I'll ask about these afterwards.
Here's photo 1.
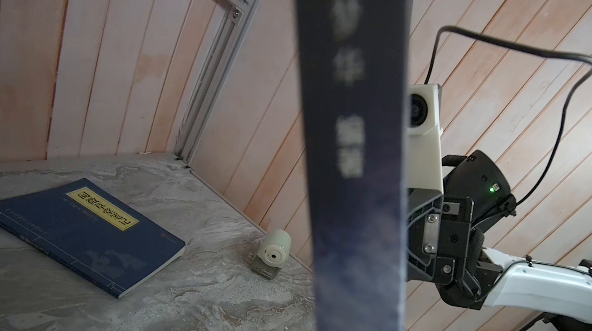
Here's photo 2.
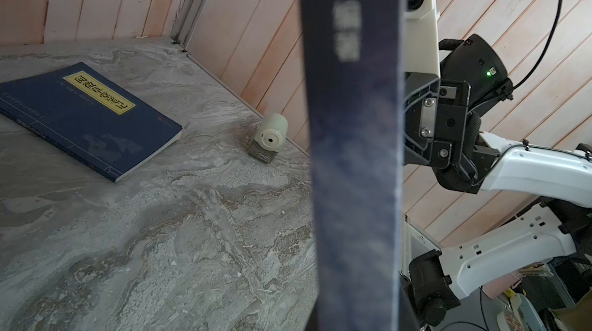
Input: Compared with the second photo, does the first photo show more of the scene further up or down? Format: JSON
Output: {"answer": "up"}
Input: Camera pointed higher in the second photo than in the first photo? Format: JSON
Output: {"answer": "no"}
